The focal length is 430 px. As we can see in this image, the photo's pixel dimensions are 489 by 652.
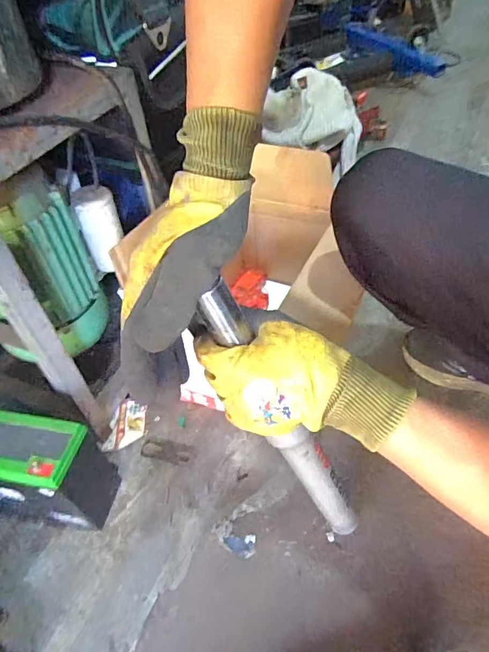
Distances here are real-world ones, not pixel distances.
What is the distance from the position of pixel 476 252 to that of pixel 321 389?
250 mm

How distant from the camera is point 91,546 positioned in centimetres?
58.0

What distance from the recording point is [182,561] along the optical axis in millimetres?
553

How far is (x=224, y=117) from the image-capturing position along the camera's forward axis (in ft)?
0.878

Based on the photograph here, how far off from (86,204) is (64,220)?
37mm

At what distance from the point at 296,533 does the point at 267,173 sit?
550 mm

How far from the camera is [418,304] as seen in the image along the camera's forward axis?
48.3cm

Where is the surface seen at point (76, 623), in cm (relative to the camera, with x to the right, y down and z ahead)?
(-20.4, 36.2, 51.7)

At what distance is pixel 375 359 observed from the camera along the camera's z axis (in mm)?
748

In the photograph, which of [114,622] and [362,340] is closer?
[114,622]

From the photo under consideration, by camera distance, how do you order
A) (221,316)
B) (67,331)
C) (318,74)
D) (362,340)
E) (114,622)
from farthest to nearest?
1. (318,74)
2. (362,340)
3. (67,331)
4. (114,622)
5. (221,316)

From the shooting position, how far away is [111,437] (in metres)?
0.682

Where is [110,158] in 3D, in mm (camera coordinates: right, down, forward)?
(-211, -264, 671)

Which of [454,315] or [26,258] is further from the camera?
[26,258]

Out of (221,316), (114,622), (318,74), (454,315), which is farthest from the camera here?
(318,74)

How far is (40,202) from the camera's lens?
1.713 feet

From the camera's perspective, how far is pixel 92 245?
0.624m

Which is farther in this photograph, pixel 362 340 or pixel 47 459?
pixel 362 340

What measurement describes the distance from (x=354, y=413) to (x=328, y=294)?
280 mm

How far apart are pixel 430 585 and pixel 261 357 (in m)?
0.420

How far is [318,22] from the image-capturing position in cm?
195.7

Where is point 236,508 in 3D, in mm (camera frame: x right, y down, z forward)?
(-11, 251, 586)

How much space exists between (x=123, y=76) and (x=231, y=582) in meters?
0.660
